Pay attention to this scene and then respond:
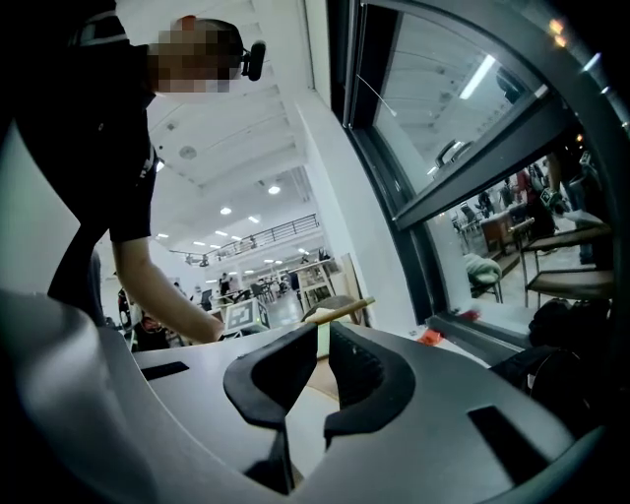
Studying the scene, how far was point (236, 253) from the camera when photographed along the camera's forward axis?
13.359 ft

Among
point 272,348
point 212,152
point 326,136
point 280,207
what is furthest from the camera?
point 280,207

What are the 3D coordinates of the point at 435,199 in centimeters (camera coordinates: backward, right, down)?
(-46.4, 43.7, -19.5)

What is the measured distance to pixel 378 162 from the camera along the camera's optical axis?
0.839 m

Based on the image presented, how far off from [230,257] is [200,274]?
4.463 feet

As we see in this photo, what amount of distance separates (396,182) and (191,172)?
9.344 ft

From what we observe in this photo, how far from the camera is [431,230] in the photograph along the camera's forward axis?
2.671ft

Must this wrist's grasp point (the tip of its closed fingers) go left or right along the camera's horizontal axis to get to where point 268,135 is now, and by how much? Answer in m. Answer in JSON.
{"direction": "left", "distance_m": 0.745}

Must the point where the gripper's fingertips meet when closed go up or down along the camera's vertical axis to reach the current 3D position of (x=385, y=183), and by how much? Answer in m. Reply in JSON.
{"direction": "up", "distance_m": 0.464}

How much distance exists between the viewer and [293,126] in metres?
1.619

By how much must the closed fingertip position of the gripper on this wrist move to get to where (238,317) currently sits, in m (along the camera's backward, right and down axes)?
(-0.125, -0.137, 0.066)

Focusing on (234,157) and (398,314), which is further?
(234,157)

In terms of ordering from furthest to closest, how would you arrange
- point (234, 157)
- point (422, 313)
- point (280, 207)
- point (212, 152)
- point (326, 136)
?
point (280, 207)
point (234, 157)
point (212, 152)
point (326, 136)
point (422, 313)

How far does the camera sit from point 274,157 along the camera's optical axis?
7.128ft

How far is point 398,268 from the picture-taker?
0.826 m

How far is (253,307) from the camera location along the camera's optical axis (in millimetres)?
249

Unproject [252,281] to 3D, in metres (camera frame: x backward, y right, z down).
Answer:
(-4.203, -2.032, 0.915)

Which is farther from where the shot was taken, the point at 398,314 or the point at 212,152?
the point at 212,152

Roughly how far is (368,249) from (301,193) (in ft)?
11.300

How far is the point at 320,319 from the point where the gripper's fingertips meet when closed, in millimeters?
387

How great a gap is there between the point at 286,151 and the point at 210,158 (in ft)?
4.005

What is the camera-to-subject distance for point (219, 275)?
4075mm

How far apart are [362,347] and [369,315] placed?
3.273ft

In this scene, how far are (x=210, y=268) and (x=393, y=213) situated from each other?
513.2cm

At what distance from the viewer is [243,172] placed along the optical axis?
2206mm

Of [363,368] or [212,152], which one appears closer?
[363,368]

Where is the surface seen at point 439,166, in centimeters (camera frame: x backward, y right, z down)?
(-41.3, 43.6, -30.7)
